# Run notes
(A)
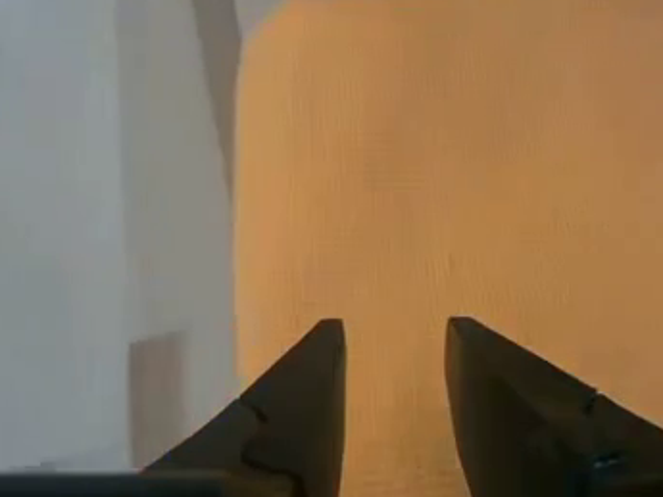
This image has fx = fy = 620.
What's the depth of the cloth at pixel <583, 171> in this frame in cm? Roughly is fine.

About 17 centimetres.

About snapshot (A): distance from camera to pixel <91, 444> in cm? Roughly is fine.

About 16 centimetres.

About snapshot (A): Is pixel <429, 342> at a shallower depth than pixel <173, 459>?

No.

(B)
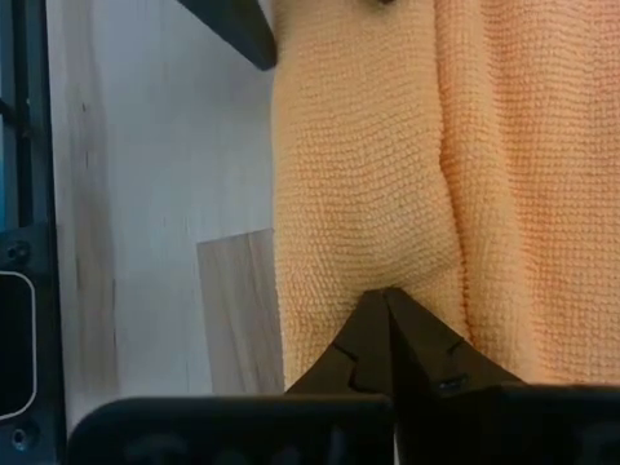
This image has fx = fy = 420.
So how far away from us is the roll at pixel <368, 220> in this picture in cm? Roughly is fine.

About 11 centimetres.

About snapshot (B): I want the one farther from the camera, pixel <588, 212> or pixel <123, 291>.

Pixel <123, 291>.

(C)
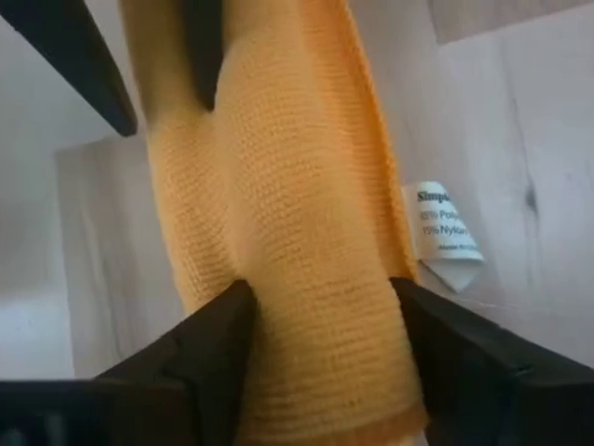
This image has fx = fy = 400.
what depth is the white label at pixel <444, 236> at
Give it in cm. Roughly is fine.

About 11 centimetres.

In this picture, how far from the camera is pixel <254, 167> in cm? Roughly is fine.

About 10 centimetres.

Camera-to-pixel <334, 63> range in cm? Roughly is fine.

About 11 centimetres.

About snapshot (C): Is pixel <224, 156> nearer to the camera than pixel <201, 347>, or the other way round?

Pixel <201, 347>.

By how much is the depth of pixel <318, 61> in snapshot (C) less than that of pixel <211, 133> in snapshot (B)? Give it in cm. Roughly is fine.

2 centimetres.

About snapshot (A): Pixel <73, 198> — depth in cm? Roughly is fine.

About 20 centimetres.

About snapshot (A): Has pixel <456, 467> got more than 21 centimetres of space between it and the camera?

No.

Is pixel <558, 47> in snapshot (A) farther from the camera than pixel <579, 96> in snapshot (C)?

Yes.

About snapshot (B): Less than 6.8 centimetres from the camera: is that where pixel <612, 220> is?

No.

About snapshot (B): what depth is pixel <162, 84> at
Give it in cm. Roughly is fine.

About 14 centimetres.

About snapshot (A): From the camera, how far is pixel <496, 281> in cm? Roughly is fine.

About 16 centimetres.

